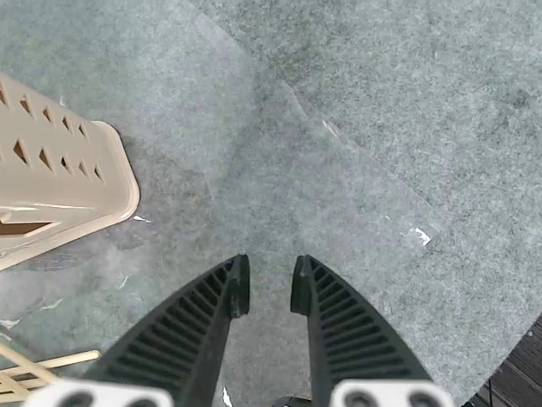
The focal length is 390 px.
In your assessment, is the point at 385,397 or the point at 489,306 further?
the point at 489,306

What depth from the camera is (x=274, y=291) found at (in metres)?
0.269

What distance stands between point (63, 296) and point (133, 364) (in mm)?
228

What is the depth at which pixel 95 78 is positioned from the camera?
0.945ft

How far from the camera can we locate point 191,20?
0.286m

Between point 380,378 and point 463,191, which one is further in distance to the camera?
point 463,191

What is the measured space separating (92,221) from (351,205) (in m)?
0.177

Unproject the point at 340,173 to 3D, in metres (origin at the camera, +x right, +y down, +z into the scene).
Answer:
(0.049, -0.021, 0.272)

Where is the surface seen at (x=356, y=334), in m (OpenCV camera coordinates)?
(0.021, 0.032, 0.095)

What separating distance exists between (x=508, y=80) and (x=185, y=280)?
265 millimetres

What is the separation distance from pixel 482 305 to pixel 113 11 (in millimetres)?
335

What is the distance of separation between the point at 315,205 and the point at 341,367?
0.190m

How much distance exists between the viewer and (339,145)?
27.3cm

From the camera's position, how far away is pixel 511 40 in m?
0.270

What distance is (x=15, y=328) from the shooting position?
0.911 feet

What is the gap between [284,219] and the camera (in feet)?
0.893

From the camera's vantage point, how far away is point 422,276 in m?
0.263

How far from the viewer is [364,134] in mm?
272

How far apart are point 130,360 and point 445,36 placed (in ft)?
0.940

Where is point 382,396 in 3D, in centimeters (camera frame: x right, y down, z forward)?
(2.1, 3.6, 7.2)

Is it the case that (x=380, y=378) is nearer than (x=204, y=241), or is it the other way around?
(x=380, y=378)
